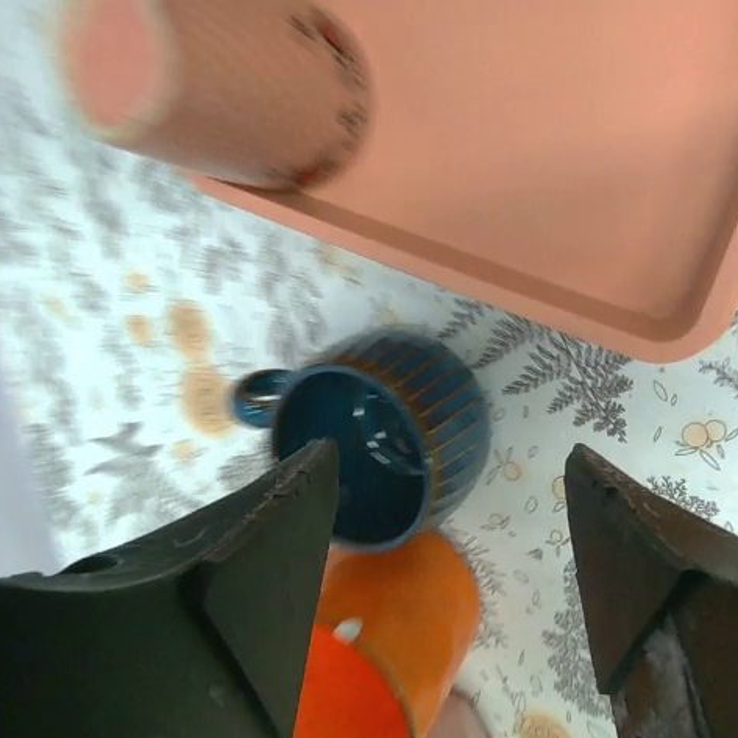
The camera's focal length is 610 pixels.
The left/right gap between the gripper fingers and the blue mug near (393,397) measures 0.020m left.
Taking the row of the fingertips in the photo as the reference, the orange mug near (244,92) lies above it.
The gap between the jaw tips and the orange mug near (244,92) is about 0.126m.
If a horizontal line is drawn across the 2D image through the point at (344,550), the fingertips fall above it.
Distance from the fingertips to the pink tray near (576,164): 0.122m.
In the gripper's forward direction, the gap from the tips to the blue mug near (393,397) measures 0.050m.
